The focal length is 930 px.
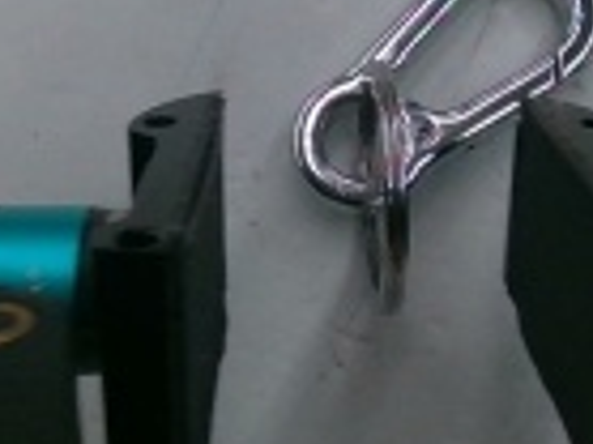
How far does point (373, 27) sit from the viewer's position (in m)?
0.13

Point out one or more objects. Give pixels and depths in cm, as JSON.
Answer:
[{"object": "silver clip", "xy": [454, 74], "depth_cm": 12.8}]

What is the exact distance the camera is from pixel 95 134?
0.13 meters

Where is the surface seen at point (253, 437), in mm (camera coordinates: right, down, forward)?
(-6, 27, 121)

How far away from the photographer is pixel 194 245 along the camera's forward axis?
0.252ft

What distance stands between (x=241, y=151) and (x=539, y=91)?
4.2 cm

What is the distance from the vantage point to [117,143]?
0.421ft

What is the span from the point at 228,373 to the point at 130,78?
4.3 centimetres

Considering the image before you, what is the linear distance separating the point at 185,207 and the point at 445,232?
5.6 centimetres

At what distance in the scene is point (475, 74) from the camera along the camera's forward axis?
128 millimetres

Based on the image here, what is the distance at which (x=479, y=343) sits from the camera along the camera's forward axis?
0.12 meters

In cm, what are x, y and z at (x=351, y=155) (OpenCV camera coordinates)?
(0.7, -0.9, 12.7)

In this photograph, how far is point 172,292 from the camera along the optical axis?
7.3 cm

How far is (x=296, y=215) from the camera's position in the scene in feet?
0.41

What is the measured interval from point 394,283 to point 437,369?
12 millimetres
